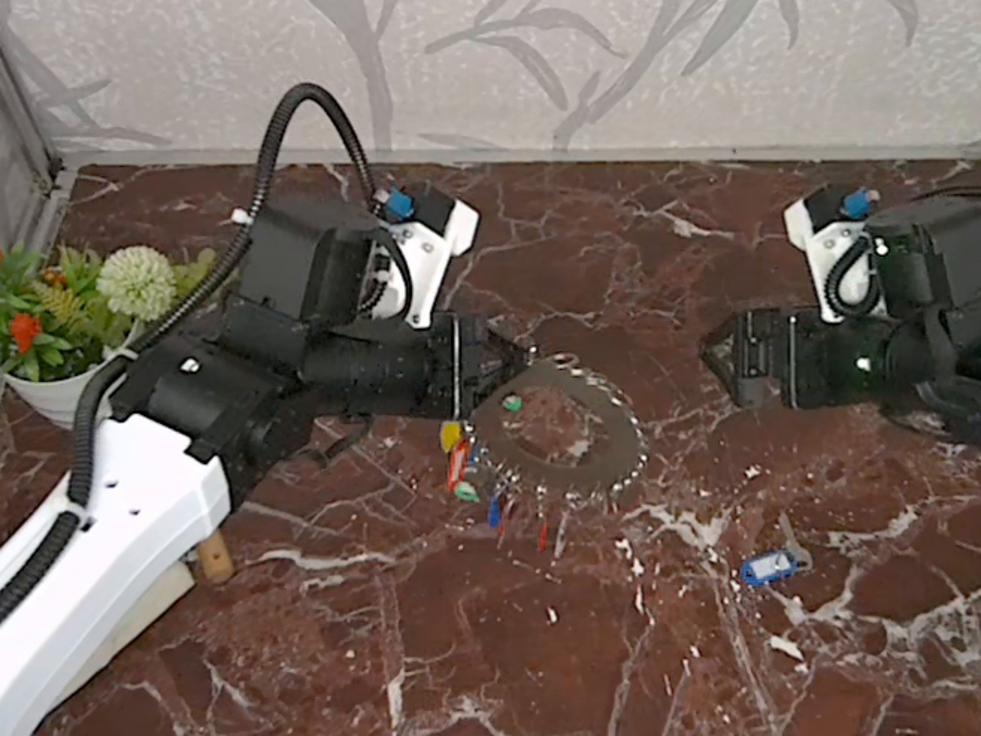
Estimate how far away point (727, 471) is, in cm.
99.4
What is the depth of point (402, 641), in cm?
89.3
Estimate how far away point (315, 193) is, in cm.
122.7
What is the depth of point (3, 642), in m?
0.44
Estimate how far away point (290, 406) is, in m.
0.56
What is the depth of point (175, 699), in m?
0.86
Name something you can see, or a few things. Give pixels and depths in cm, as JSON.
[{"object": "key with blue tag", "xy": [780, 565], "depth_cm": 92.7}]
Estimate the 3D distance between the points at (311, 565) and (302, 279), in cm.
44.4
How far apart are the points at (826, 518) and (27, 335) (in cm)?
69.6
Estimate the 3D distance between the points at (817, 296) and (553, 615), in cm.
36.7
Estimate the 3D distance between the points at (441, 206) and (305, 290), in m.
0.15
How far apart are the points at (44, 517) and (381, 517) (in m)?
0.50
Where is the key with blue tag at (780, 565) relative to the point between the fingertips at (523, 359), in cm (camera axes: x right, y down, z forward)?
21.7, 19.0, 17.2
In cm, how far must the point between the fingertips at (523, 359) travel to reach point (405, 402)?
11.6
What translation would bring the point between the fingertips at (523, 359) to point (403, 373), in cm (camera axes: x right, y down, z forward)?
-7.2, 0.0, -9.9
